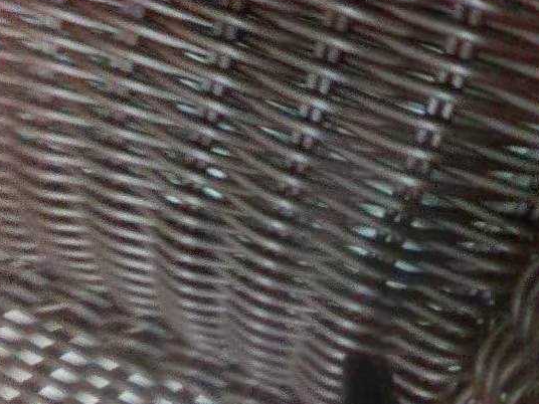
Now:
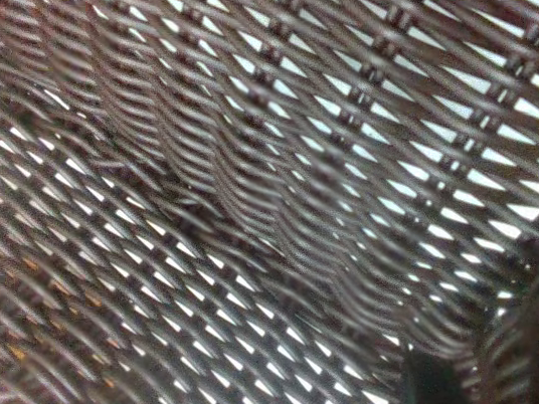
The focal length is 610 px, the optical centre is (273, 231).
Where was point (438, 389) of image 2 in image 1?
on the gripper
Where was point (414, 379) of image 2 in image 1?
on the gripper
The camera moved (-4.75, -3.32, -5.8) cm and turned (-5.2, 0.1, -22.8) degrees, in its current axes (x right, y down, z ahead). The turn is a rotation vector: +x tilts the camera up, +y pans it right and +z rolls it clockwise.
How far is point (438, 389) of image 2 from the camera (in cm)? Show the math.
In image 1: it moves with the camera, so can't triangulate
Depth ≈ 10.7 cm
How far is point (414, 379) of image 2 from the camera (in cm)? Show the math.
In image 1: it moves with the camera, so can't triangulate
Depth ≈ 11.4 cm
